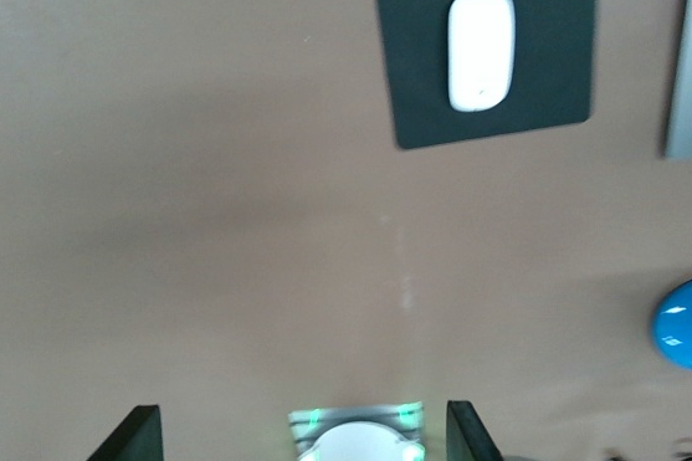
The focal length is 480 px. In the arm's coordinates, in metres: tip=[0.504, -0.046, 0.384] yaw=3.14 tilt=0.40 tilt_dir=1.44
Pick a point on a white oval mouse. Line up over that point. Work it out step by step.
White oval mouse: at (483, 11)
Where the gripper would land: (344, 115)
Gap right in the picture ≈ 0.132 m
Gap up in the picture ≈ 0.100 m
Picture right, in the arm's axes = (cos(yaw), sin(yaw)) = (cos(3.14), sin(3.14)) = (-1.000, 0.002)
Picture up, in the arm's axes = (-sin(yaw), cos(yaw)) = (-0.002, -1.000)
Move = gap right × picture right + gap up × picture up = 0.132 × (-1.000, 0.002) + 0.100 × (-0.002, -1.000) = (-0.132, -0.100) m
New position = tip + move = (0.504, -0.046) + (-0.132, -0.100) = (0.372, -0.146) m
Length of the move = √((-0.132)² + (-0.100)²) = 0.166 m
Already lined up (within 0.02 m)? 0.166 ≥ 0.02, so no
